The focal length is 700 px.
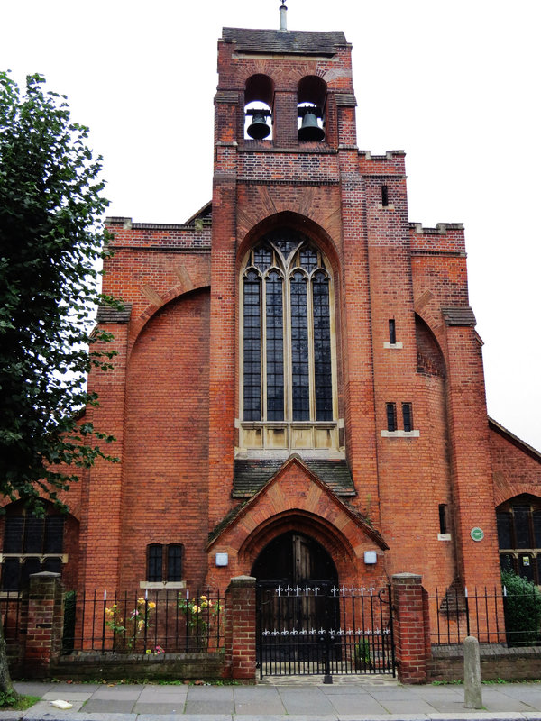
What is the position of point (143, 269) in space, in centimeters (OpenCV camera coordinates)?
(-315, -227, 1744)

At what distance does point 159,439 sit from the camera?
54.7 ft

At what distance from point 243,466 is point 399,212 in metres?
7.58

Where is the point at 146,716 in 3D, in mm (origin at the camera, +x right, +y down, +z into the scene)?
(-1573, 4523, 8898)

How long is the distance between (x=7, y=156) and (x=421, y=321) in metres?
11.1

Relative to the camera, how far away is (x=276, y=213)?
17.6 metres

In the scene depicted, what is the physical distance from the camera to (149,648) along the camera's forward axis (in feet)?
49.0

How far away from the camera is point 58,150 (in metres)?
10.7

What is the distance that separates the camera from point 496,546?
1625 centimetres

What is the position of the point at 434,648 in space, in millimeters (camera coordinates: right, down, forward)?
(2777, 4889, 11906)

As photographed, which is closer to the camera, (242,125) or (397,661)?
(397,661)

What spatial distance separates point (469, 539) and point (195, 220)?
10388 mm

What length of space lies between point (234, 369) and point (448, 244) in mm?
6688

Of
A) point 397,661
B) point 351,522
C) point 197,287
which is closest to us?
point 397,661

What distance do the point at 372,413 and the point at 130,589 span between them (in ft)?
22.2

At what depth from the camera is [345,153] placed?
18.0 meters

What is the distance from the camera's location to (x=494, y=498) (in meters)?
17.5

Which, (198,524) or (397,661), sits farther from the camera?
(198,524)

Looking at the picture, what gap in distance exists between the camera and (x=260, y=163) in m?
17.9

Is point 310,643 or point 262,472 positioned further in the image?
point 262,472

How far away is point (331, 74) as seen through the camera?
18922mm

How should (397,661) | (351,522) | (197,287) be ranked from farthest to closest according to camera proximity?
(197,287) → (351,522) → (397,661)

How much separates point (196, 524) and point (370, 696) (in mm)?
6686
